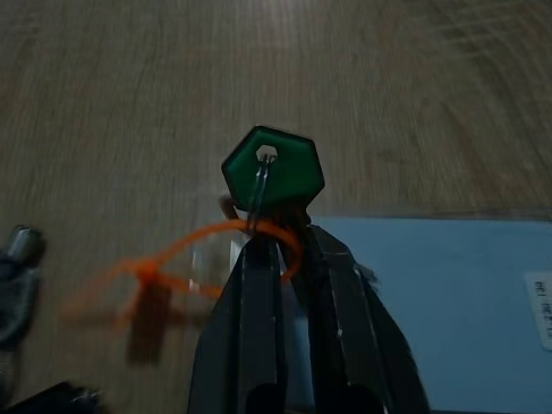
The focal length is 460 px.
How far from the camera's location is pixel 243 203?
10.6 cm

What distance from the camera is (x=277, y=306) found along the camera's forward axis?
0.081 metres

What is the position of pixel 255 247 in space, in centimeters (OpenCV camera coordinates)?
(-0.4, 0.9, 9.9)

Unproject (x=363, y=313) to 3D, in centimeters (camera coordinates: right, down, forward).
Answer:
(1.4, 1.7, 7.7)

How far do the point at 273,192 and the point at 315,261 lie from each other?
0.022 meters

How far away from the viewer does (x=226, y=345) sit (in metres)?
0.072

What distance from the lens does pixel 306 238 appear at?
10.0cm

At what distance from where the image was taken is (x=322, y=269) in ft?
0.283

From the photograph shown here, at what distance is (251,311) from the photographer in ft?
0.256

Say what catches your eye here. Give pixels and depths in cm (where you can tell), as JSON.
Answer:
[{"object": "blue card", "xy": [460, 313]}, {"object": "green key", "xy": [273, 169], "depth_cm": 10.5}]

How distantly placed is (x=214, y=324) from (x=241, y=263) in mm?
18

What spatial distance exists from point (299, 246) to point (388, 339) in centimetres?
3.5

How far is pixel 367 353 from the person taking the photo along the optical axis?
0.072m

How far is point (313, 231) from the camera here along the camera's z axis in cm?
10.0
